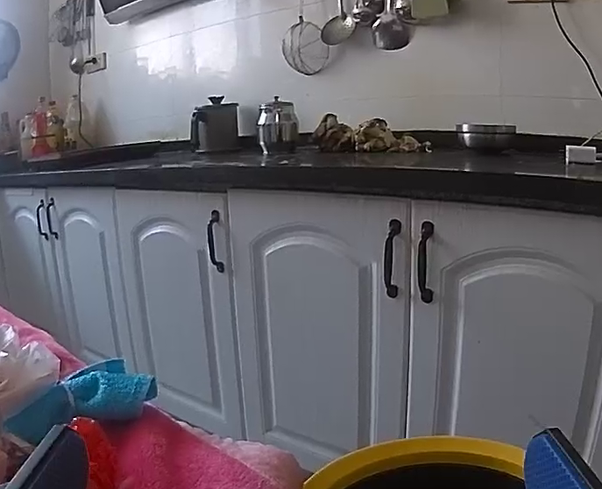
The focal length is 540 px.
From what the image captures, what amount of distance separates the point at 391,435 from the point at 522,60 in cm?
90.5

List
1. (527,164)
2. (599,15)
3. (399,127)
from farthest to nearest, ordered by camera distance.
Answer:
1. (399,127)
2. (599,15)
3. (527,164)

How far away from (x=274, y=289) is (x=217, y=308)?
176 mm

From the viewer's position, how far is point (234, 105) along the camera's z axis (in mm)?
1661

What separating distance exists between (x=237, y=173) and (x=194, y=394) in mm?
576

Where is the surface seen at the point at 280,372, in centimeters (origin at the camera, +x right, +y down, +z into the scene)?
(-4.1, 25.8, 106.4)

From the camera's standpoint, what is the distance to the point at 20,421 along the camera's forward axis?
390 mm

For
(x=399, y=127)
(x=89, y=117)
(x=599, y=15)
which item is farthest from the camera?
(x=89, y=117)

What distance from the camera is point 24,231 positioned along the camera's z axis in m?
1.66

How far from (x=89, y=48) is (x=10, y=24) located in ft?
1.60

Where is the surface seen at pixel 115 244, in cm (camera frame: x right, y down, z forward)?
(-47.8, -0.6, 133.1)

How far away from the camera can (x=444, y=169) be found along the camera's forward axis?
29.83 inches

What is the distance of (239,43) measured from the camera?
1.67m

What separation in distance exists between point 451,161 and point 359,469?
1.990ft

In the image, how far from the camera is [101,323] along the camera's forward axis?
1.47m

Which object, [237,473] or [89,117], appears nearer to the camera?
[237,473]

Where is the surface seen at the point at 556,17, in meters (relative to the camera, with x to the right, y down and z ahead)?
(0.597, -0.548, 1.087)

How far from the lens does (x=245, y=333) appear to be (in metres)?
1.10

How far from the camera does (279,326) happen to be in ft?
3.40

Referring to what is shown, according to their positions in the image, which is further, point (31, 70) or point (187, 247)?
point (31, 70)

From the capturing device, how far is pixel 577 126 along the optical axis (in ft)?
3.66

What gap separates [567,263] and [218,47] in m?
1.41

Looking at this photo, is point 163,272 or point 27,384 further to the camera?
point 163,272
